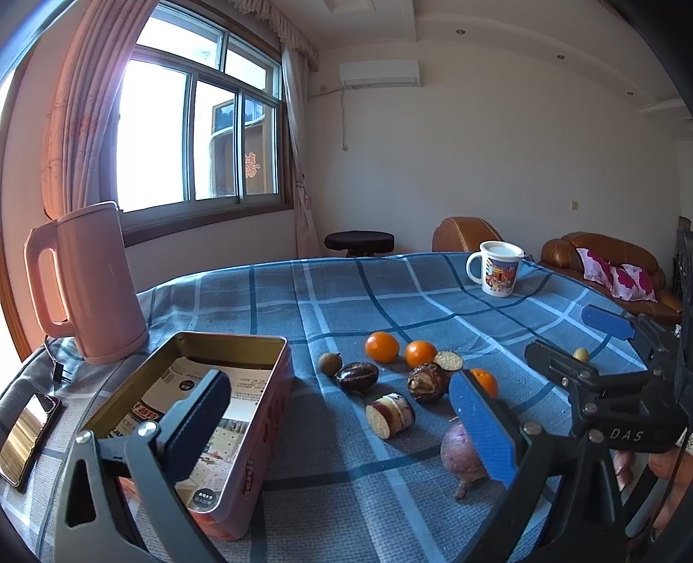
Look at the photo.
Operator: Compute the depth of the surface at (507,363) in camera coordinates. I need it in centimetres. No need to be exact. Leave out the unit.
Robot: 27
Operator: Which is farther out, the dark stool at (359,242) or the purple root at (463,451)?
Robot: dark stool
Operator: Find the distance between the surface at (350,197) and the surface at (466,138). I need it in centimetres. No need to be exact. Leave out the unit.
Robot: 131
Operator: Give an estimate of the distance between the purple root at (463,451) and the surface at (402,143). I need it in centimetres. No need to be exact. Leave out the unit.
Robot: 261
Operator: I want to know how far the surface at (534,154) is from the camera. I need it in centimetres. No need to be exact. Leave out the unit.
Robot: 180
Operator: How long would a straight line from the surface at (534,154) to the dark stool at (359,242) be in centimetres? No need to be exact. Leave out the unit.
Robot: 203
